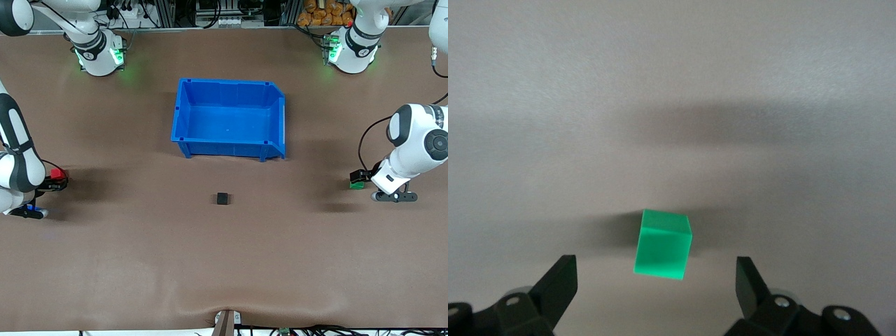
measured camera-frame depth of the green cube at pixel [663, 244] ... 0.165 meters.
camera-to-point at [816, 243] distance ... 0.206 meters.
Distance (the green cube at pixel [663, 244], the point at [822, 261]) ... 0.132 meters.
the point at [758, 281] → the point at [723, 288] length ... 0.097 meters.
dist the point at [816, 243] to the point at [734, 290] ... 0.073 meters.
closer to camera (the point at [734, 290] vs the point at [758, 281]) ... The point at [758, 281].
